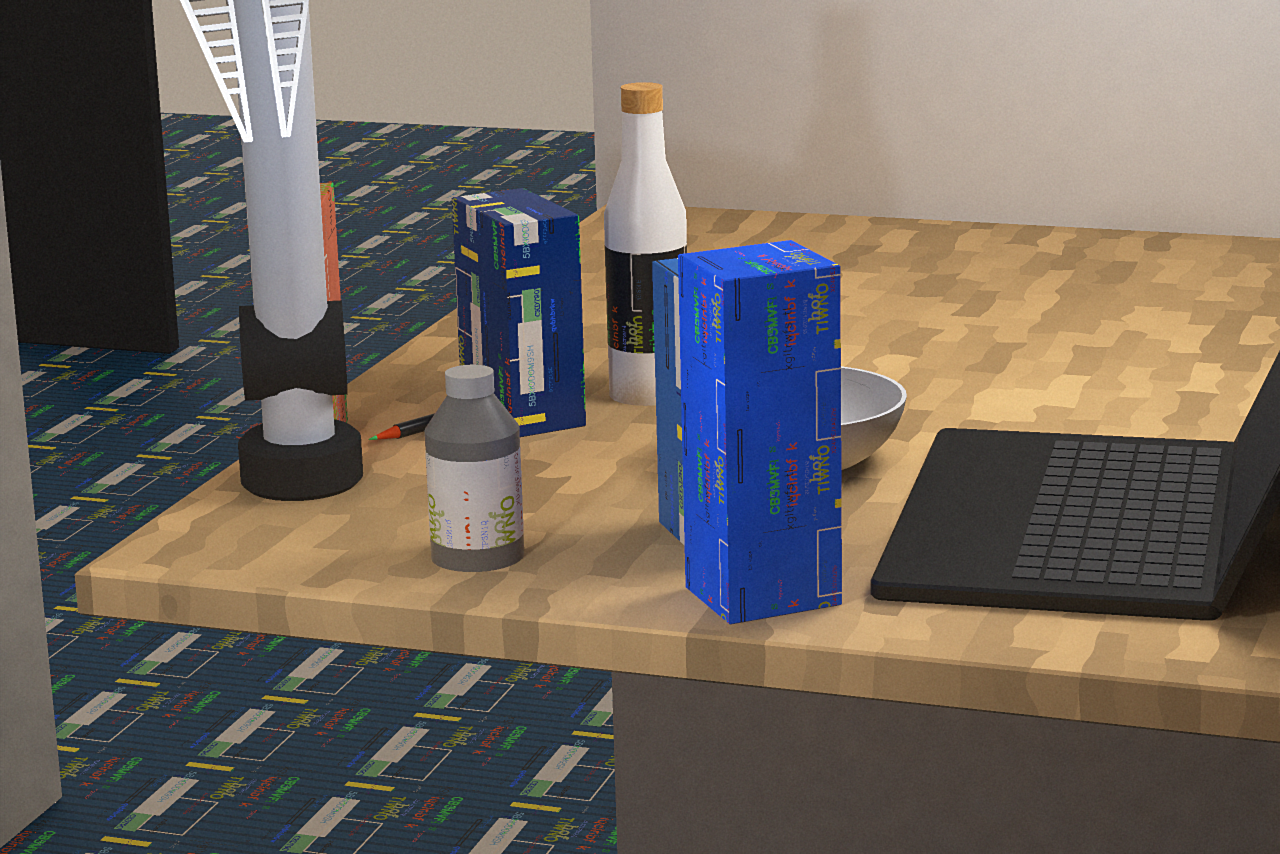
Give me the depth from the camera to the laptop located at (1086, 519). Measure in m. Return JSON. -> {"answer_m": 1.80}
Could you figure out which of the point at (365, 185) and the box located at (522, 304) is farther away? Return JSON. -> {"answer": "point at (365, 185)"}
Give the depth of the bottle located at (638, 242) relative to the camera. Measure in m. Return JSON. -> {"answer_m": 2.06}
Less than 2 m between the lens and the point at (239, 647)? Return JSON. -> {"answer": false}
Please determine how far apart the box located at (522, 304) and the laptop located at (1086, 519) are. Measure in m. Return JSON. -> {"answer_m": 0.44}
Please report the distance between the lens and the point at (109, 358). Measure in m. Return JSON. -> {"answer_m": 4.95}
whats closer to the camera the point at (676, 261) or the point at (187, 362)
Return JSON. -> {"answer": "point at (676, 261)"}
